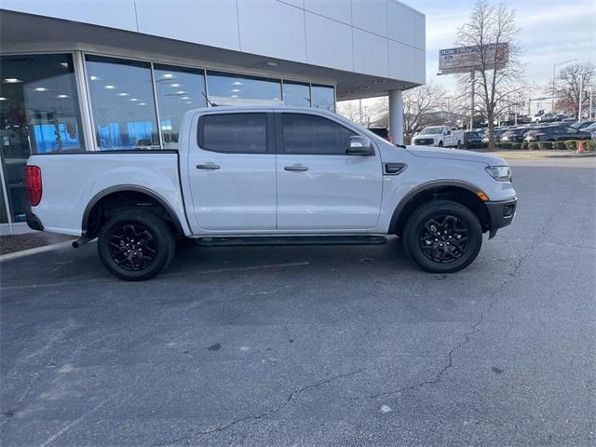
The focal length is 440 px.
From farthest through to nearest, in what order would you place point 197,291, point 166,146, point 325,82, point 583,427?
point 325,82, point 166,146, point 197,291, point 583,427

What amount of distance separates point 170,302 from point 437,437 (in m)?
3.15

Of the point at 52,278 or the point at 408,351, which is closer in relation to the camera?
the point at 408,351

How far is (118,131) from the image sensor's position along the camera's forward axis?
9.56 meters

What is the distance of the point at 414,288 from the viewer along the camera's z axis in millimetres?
4852

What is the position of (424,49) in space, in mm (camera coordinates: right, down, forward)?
(4998, -6880, 17250)

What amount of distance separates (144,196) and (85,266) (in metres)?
1.71

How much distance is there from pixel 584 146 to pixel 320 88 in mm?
19030

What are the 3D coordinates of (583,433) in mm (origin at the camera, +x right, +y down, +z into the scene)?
(1626, 1196, 2480)

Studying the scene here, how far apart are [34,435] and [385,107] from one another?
55369 millimetres

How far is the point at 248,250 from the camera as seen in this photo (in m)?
6.78

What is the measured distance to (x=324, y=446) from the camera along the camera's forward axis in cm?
245

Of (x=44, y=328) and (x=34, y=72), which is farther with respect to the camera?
(x=34, y=72)

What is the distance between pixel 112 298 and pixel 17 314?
3.04 ft

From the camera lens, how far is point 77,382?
10.5 ft

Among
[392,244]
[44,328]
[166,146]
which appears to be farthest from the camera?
[166,146]

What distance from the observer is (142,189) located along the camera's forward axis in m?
5.14

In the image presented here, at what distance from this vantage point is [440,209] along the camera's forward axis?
5.14 metres

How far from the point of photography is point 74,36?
26.0ft

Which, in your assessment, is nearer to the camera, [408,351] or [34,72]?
[408,351]

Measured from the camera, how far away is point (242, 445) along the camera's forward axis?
8.18 feet

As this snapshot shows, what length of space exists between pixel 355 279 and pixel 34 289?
155 inches

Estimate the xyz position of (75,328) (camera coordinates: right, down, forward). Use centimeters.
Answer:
(-212, 100, 415)
